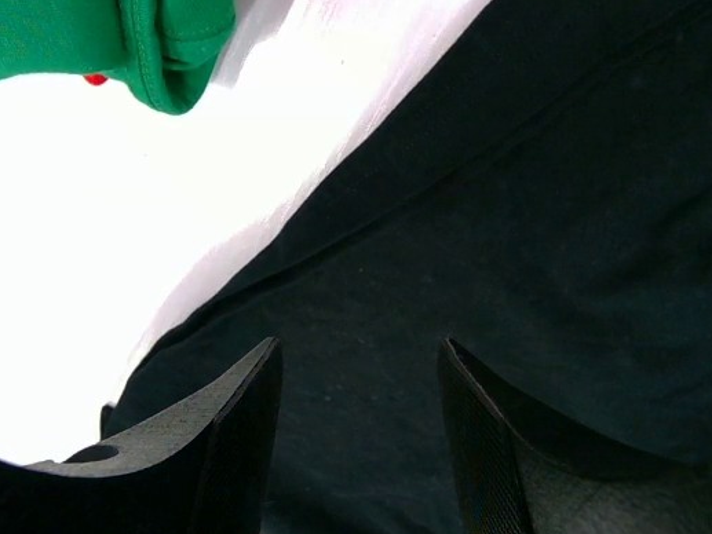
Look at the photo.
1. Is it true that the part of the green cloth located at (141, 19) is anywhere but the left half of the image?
no
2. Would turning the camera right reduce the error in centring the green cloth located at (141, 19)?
no
